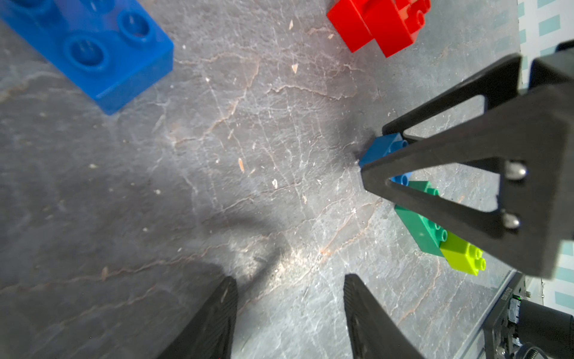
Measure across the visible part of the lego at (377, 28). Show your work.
True span ≈ 5.3 cm
Edge pixels: (335, 28), (420, 28)
Span in the image = 420 − 335 = 85 px
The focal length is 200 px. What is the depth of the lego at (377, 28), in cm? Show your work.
Depth = focal length × true span ÷ span in the image = 200 × 5.3 ÷ 85 = 12.5 cm
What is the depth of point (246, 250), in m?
0.104
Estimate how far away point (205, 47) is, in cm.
9.6
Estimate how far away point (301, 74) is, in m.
0.126
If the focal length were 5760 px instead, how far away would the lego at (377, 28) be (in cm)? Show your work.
Depth = focal length × true span ÷ span in the image = 5760 × 5.3 ÷ 85 = 359.2 cm
